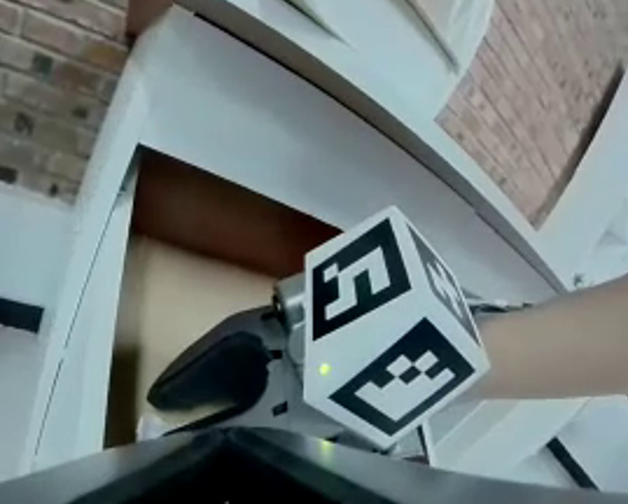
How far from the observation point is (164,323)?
27.4 centimetres

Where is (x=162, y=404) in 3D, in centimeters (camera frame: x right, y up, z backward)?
(-9.8, -10.5, -20.8)

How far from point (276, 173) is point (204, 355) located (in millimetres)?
130

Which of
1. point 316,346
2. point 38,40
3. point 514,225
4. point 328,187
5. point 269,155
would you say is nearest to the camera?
point 316,346

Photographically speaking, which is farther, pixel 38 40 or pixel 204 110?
pixel 38 40

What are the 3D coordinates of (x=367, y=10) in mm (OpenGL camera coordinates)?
(30, 114, -155)

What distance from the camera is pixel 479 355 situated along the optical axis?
0.15m

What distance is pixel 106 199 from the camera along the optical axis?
18.2cm

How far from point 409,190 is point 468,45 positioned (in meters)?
0.17

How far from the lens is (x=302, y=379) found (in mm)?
177

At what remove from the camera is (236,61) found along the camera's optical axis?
0.18 metres

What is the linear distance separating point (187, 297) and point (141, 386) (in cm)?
10.1

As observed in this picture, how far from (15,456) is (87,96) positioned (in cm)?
70.9

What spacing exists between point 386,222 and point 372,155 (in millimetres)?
102

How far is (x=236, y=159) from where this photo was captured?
0.713 feet

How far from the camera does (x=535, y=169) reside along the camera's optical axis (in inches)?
54.27

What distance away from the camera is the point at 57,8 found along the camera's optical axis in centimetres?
42.5

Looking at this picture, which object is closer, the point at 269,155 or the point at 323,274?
the point at 323,274

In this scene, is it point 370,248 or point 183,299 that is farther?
point 183,299

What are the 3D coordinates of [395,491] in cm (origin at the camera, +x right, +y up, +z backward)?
(2.1, -5.3, -7.1)

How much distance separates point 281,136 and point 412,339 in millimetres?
147

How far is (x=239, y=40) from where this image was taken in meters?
0.17

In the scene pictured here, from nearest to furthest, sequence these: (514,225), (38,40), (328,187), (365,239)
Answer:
(365,239), (328,187), (514,225), (38,40)
